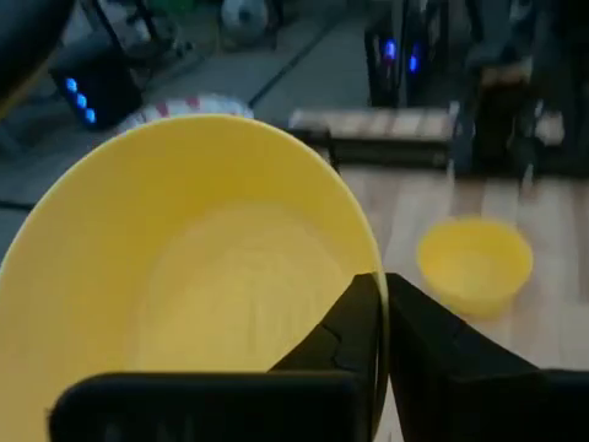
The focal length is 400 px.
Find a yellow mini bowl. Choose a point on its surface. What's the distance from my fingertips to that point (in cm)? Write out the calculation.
Where the fingertips would meet: at (382, 294), depth ≈ 11.0 cm
Yellow mini bowl: at (474, 253), depth ≈ 47.2 cm
Ahead = object depth - fingertip depth = 47.2 - 11.0 = 36.2 cm
Right of the fingertips ≈ 14.3 cm
Down from the fingertips ≈ 1.5 cm
Distance = √(ahead² + right² + down²) = √(36.2² + 14.3² + 1.5²) = 39.0 cm
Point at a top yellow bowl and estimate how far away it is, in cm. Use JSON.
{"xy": [193, 246], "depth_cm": 15.2}
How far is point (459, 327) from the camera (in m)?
0.07
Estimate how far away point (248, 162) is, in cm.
13.5
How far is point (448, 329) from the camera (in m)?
0.07
